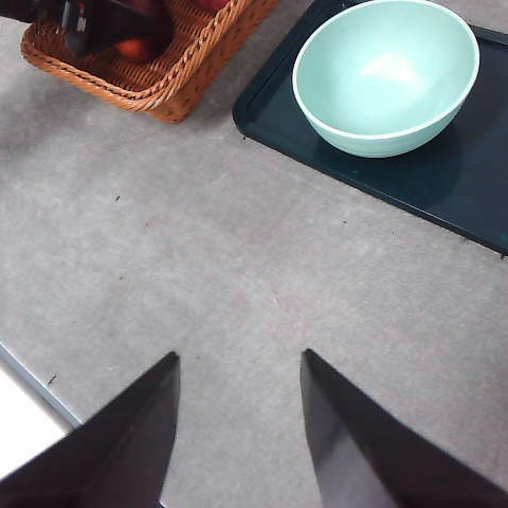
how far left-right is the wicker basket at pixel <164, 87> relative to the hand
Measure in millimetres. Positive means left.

57

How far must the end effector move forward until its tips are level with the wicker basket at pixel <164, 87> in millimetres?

285

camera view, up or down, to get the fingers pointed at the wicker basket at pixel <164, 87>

up

